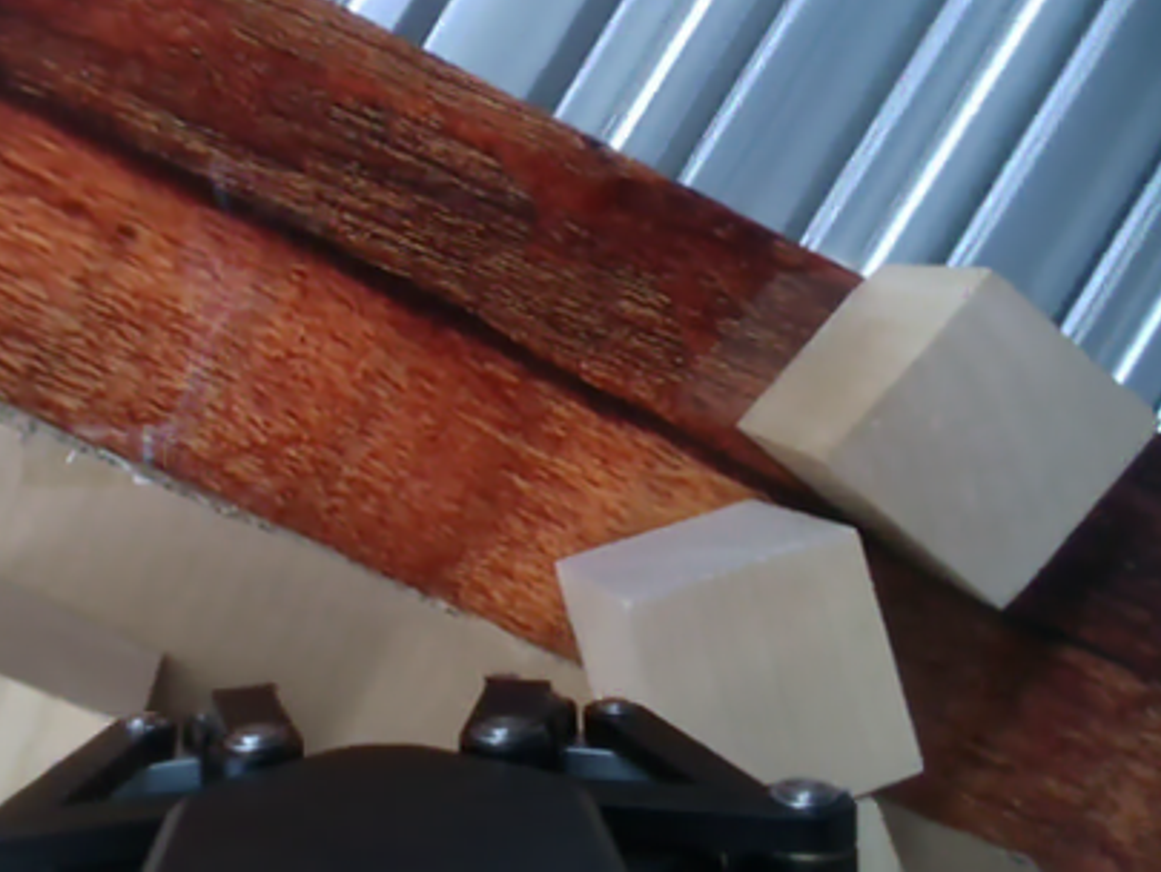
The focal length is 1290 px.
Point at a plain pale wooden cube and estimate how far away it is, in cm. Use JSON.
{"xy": [947, 417], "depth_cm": 30.1}
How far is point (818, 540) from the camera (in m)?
0.304
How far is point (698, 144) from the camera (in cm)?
35.4
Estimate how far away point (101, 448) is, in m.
0.343
